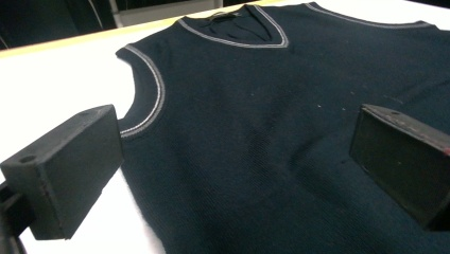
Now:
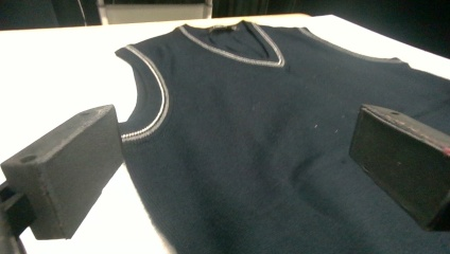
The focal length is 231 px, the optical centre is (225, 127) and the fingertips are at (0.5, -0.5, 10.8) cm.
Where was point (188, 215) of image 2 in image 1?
[176, 208]
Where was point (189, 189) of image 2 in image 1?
[179, 181]
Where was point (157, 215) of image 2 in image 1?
[146, 209]
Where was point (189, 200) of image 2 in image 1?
[178, 193]
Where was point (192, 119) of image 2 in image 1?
[187, 111]
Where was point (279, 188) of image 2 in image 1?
[275, 175]
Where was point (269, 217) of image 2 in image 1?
[262, 206]
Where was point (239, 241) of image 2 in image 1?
[227, 232]
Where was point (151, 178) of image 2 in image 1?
[142, 173]
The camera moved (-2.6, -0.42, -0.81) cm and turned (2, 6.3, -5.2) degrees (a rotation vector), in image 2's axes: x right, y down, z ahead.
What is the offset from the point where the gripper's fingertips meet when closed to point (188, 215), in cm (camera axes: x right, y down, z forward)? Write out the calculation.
Match in image 1: (176, 208)
Lens distortion: small
Without the rotation = (176, 208) rotated by (-2, -6.3, 5.2) degrees = (140, 214)
Shift in x = 140 - 188 = -48 px
Pixels from centre = 140 - 225 = -85 px
Depth = (focal length × move right - pixels from centre × move ahead) / shift = (231 × (-2.6) - (-85) × (-0.81)) / (-48) = (-600.6 - 68.85) / (-48) = -669.45 / (-48) = 13.9 cm
Right of the camera = (x - centre x) × depth / focal length = (188 - 225) × 13.9 / 231 = -2.2 cm
Down from the camera = (y - centre y) × depth / focal length = (215 - 127) × 13.9 / 231 = 5.3 cm
Offset = (right, down, depth) - fingertips = (-2.2, 5.3, 13.9) - (0.5, -0.5, 10.8) = (-2.7, 5.8, 3.1) cm
Between the fingers? no
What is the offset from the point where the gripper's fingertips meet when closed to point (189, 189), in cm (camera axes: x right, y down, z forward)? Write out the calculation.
Match in image 1: (179, 181)
Lens distortion: small
Without the rotation = (179, 181) rotated by (-2, -6.3, 5.2) degrees = (146, 186)
Shift in x = 146 - 189 = -43 px
Pixels from centre = 146 - 225 = -79 px
Depth = (focal length × move right - pixels from centre × move ahead) / shift = (231 × (-2.6) - (-79) × (-0.81)) / (-43) = (-600.6 - 63.99) / (-43) = -664.59 / (-43) = 15.5 cm
Right of the camera = (x - centre x) × depth / focal length = (189 - 225) × 15.5 / 231 = -2.4 cm
Down from the camera = (y - centre y) × depth / focal length = (189 - 127) × 15.5 / 231 = 4.2 cm
Offset = (right, down, depth) - fingertips = (-2.4, 4.2, 15.5) - (0.5, -0.5, 10.8) = (-2.9, 4.7, 4.7) cm
Between the fingers? no
